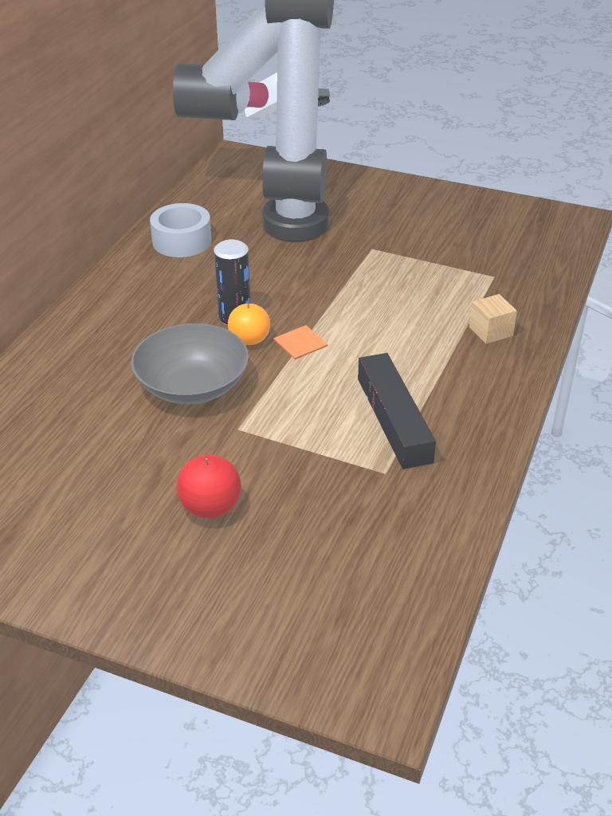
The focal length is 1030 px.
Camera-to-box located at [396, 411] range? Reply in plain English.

I'd estimate 4.7 ft.

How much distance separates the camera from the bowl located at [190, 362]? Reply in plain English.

Somewhere near 5.2 ft.

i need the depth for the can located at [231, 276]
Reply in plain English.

Somewhere near 5.2 ft.

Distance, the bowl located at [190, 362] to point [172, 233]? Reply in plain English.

About 1.0 ft.

